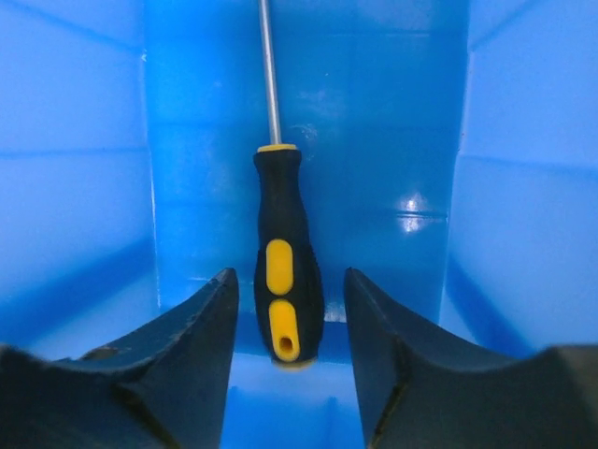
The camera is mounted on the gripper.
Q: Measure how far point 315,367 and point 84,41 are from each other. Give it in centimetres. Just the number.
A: 15.4
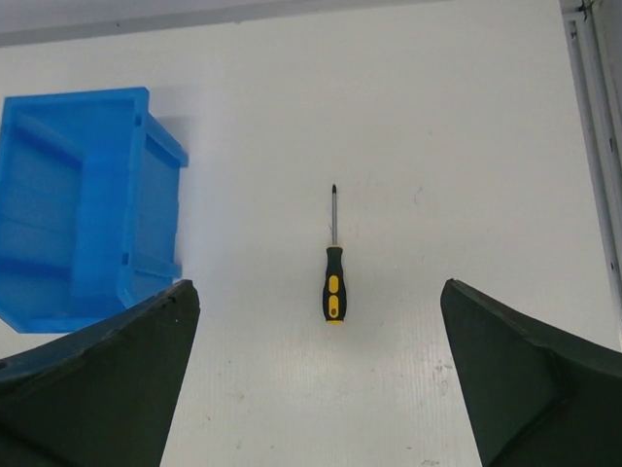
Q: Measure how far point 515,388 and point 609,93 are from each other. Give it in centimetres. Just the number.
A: 54.9
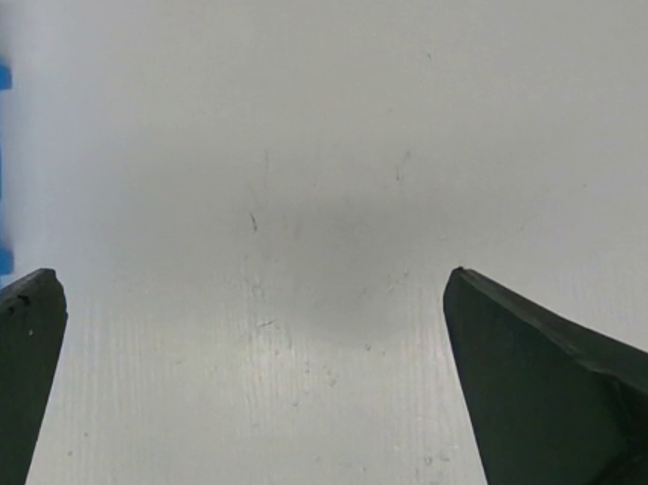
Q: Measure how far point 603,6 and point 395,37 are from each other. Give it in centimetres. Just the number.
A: 13.6
